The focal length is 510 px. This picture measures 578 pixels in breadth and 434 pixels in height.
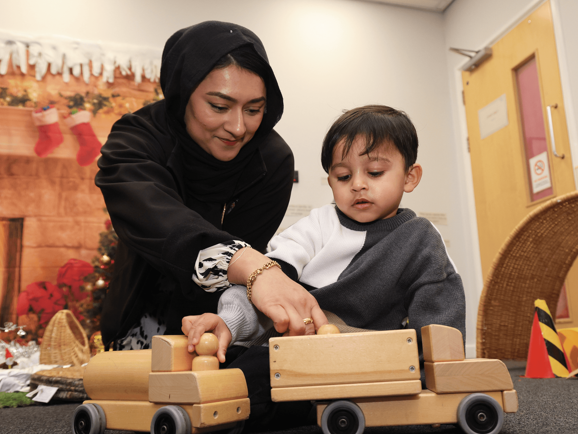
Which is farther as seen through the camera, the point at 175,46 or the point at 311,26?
the point at 311,26

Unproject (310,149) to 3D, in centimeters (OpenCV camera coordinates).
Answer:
(15, -47, 364)

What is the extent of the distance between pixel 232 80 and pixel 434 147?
3.12 meters

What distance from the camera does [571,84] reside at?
2.84 metres

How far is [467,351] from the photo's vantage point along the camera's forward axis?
362 cm

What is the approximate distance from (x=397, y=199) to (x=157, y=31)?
306 centimetres

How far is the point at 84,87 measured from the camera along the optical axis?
328cm

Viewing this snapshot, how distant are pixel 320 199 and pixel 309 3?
4.98 feet

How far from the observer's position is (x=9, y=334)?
9.33 feet

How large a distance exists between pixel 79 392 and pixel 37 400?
152 mm

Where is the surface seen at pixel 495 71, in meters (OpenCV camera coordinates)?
(1.43, -1.01, 3.53)

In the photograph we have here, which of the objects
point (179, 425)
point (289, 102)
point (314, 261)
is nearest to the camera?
point (179, 425)

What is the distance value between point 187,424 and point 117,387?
164 mm

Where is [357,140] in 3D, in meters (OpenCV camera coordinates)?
(0.13, -0.14, 0.95)

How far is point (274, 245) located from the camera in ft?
3.21

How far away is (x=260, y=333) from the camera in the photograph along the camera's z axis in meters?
0.89

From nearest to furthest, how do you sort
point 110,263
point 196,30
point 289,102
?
1. point 196,30
2. point 110,263
3. point 289,102

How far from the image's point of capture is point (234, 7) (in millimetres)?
3721

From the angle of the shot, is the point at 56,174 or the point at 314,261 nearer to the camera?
the point at 314,261

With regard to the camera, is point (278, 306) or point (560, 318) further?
point (560, 318)

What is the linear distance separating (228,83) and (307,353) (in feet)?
2.08

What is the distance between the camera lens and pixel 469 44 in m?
3.84

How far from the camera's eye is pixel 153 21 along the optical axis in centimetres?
354
